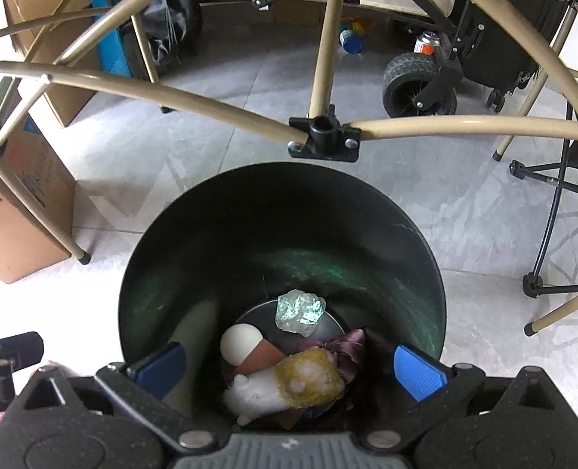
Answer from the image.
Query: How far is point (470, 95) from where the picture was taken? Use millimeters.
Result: Close to 783 millimeters.
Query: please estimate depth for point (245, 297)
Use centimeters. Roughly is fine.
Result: The camera is 41 centimeters from point (245, 297).
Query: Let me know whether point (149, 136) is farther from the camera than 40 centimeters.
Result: Yes.
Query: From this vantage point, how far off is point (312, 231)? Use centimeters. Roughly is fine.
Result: That's 31 centimeters.
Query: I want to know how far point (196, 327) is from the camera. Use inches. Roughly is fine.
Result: It's 13 inches away.
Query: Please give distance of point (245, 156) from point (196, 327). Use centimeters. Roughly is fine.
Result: Straight line: 40 centimeters.
